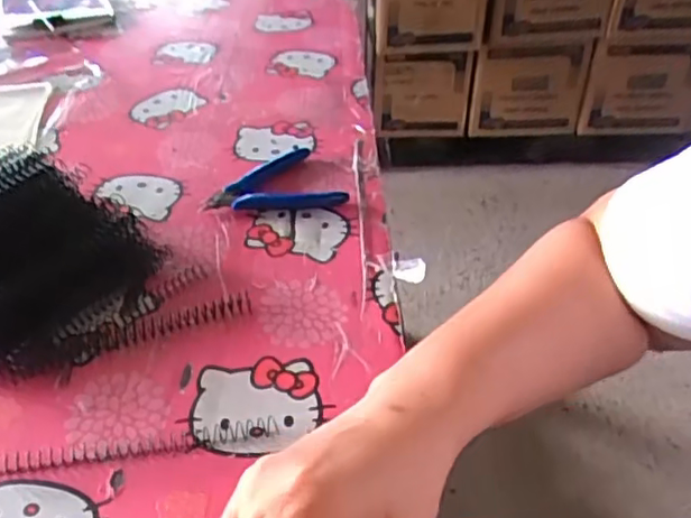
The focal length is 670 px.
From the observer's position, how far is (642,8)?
1875 millimetres

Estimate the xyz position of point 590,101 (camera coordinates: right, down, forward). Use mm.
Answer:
(709, -460, 2059)

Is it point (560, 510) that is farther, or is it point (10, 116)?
point (560, 510)

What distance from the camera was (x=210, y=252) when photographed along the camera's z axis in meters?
0.515

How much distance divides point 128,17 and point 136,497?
77.1cm

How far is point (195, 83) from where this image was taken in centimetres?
74.3

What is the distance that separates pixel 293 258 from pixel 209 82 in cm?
32.7

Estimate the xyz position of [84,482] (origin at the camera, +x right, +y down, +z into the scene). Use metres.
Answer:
(-0.145, 0.125, 0.355)

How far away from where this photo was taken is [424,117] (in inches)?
82.44

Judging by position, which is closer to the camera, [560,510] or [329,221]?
[329,221]

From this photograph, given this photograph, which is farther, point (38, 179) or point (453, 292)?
point (453, 292)

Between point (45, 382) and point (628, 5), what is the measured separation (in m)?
1.887

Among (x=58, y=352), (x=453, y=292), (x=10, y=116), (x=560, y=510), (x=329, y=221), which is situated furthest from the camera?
(x=453, y=292)

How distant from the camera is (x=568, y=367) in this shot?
348 mm

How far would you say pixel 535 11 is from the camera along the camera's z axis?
1.888 metres

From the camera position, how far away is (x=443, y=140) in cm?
212.6

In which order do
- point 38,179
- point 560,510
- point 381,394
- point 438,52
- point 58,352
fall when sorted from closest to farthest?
point 381,394 < point 58,352 < point 38,179 < point 560,510 < point 438,52

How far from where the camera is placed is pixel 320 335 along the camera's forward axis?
452 millimetres

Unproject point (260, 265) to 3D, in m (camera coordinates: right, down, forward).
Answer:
(-0.065, 0.005, 0.507)

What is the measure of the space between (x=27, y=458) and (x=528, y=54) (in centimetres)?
187.6

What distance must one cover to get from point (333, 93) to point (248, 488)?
55.8 cm

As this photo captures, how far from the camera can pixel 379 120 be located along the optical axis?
6.973 feet

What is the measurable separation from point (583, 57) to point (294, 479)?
199.0cm
